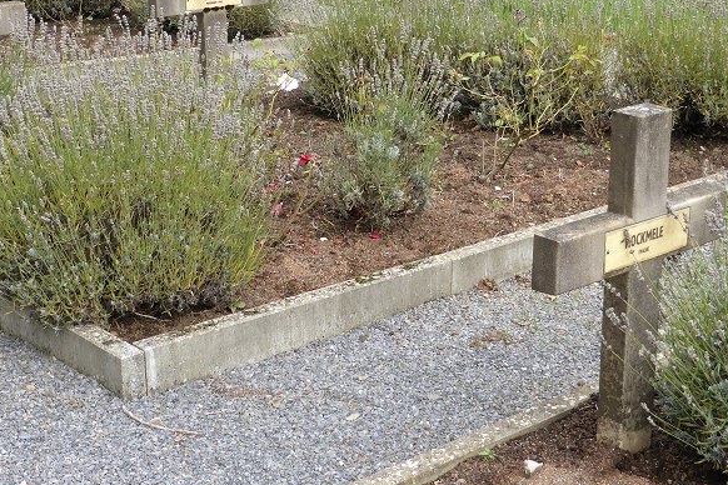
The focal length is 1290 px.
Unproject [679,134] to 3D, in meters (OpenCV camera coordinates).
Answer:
(1.78, -0.61, 7.20)

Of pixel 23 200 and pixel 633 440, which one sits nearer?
pixel 633 440

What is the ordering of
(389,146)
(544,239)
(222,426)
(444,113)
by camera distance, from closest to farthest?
(544,239), (222,426), (389,146), (444,113)

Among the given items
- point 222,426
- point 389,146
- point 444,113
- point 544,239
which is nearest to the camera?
point 544,239

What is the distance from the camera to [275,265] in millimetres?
5375

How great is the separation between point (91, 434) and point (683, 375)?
1.92m

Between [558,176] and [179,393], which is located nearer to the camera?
[179,393]

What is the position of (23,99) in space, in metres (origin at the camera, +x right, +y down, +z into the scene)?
(-1.32, -0.56, 5.12)

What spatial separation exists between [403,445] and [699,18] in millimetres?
3939

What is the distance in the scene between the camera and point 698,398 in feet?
11.5

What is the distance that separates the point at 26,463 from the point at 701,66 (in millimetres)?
4337

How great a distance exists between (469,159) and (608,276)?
3317 mm

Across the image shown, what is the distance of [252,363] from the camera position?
4773 mm

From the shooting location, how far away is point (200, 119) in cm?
536

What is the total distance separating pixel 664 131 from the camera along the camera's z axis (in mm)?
3496

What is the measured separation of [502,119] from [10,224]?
294cm

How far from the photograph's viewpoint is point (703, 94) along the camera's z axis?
693 centimetres

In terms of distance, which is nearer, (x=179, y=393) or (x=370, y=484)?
(x=370, y=484)

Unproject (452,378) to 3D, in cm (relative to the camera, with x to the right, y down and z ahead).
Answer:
(32, 49, 462)

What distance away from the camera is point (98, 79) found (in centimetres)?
521

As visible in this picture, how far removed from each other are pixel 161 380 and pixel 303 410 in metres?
0.53

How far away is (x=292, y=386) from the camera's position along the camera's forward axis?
4583 mm

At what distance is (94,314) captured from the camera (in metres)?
4.70
